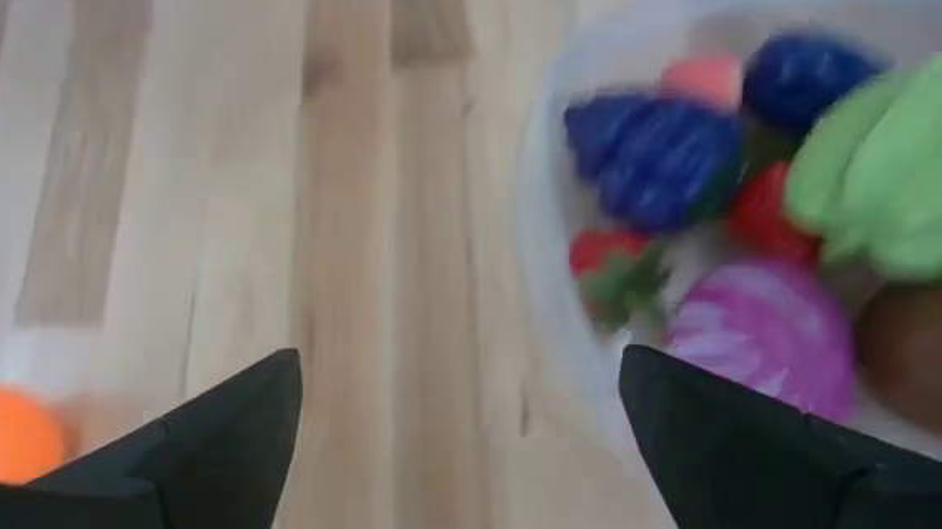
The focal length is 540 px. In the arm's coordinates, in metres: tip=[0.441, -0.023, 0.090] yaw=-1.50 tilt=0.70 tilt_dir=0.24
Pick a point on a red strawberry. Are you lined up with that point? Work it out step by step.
Red strawberry: at (608, 271)
Spot straight below the gripper: (479, 409)
Offset right in the image ≈ 0.046 m
Offset up in the image ≈ 0.042 m
Image right, in the arm's axes = (cos(yaw), sin(yaw)) = (cos(-1.50), sin(-1.50)) = (0.071, -0.997)
Image up, in the arm's axes = (-sin(yaw), cos(yaw)) = (0.997, 0.071)
Move = offset right · image right + offset up · image up = 0.046 · (0.071, -0.997) + 0.042 · (0.997, 0.071) = (0.045, -0.043) m
Target = tip + move = (0.441, -0.023) + (0.045, -0.043) = (0.486, -0.066) m
Length of the move = √(0.045² + (-0.043)²) = 0.062 m
Lined up (within 0.02 m)? 0.062 ≥ 0.02, so no
